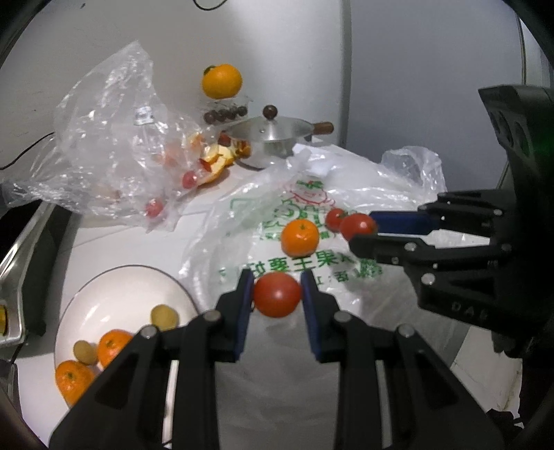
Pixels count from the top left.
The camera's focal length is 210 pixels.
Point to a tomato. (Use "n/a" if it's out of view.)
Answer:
(277, 294)
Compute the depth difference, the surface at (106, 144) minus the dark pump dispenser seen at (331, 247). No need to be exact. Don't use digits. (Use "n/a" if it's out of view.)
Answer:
n/a
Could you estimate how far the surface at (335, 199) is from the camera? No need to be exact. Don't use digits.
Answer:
twenty-six centimetres
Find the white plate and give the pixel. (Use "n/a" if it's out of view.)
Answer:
(114, 287)
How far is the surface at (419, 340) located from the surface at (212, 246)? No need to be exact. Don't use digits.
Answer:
eighteen centimetres
